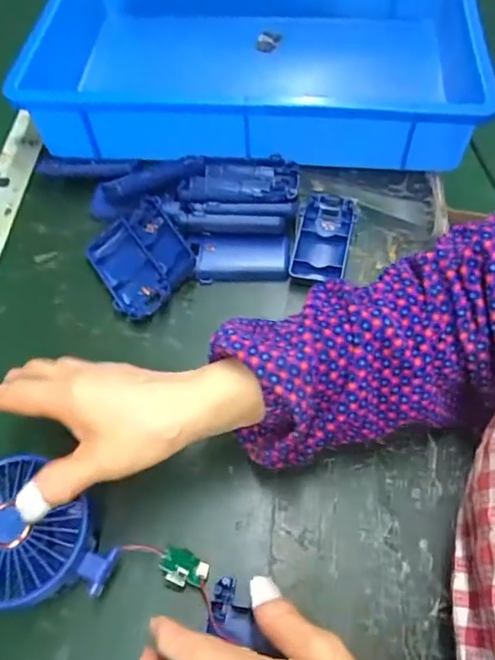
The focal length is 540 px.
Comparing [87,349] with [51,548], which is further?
[87,349]

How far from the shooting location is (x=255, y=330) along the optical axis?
34.1 centimetres

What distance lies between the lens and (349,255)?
0.478 metres

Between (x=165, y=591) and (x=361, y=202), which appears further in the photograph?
(x=361, y=202)

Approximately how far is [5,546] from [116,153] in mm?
369

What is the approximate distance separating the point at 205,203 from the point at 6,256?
18.2cm

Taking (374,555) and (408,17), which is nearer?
(374,555)

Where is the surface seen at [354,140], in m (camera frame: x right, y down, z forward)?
(0.098, -0.172, 0.497)

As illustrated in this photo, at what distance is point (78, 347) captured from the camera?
0.446m

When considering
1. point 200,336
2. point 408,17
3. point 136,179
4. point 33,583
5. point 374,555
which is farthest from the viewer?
point 408,17

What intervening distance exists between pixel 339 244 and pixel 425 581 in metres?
0.278

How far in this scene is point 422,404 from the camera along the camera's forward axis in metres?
0.332

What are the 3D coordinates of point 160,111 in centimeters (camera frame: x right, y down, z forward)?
(-7.6, -19.1, 48.5)

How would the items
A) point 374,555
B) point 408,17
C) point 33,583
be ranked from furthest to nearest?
point 408,17
point 374,555
point 33,583

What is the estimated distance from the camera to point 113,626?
0.324 metres

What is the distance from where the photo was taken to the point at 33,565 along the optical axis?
309mm

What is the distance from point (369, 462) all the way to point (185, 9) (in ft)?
1.894

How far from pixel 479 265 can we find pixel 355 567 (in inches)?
8.07

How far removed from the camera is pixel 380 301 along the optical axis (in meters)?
0.324

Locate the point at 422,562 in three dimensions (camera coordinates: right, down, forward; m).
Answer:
(0.113, 0.150, 0.339)

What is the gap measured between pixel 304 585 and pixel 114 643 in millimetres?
120

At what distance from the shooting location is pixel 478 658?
0.845ft

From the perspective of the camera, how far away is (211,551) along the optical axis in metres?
0.345
